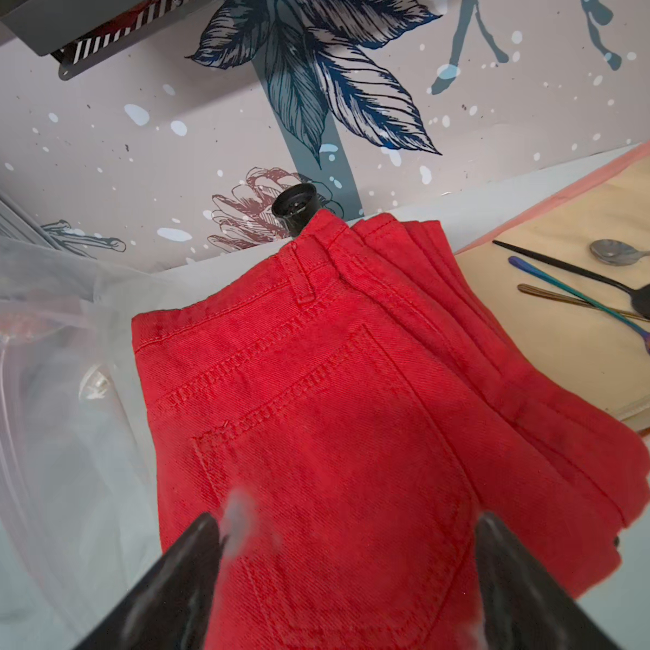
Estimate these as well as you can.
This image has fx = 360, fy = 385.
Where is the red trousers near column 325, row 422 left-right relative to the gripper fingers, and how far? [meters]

Just about 0.010 m left.

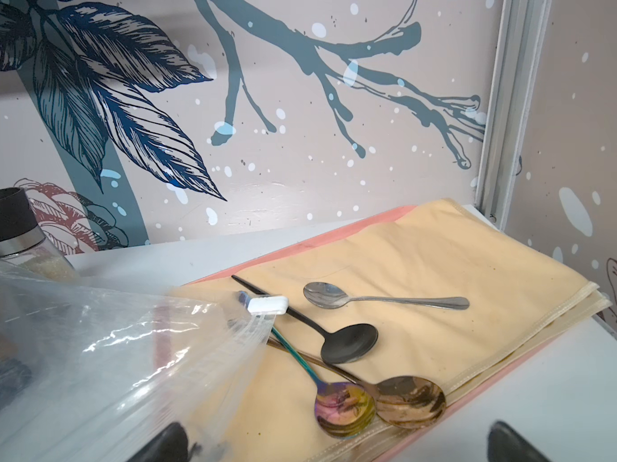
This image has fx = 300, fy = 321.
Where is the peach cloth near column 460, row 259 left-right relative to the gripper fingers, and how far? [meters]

Just about 0.144 m right.

